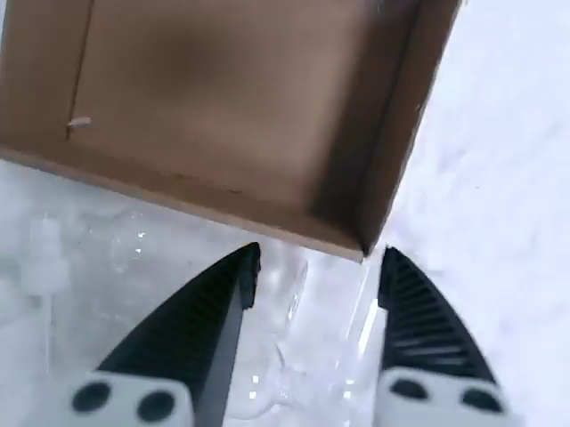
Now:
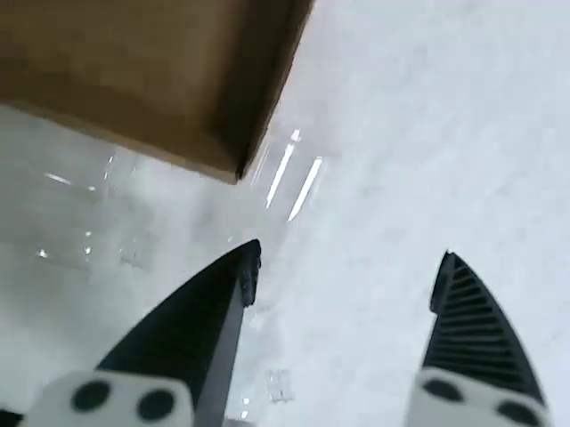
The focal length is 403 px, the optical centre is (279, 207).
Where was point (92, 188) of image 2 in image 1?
hidden
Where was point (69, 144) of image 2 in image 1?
hidden
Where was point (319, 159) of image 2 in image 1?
hidden
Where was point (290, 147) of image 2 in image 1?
hidden
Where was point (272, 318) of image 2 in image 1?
out of view
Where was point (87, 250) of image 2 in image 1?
hidden
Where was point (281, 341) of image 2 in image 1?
out of view
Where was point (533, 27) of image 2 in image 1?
out of view
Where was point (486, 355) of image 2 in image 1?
on the gripper
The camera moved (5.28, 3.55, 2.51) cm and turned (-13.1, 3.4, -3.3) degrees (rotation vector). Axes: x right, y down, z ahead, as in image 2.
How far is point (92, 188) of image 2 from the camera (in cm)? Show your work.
Same point in image 1: hidden, so can't triangulate
Depth by eye: about 21.4 cm
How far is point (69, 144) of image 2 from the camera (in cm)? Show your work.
Same point in image 1: hidden, so can't triangulate
Depth by eye: about 20.5 cm
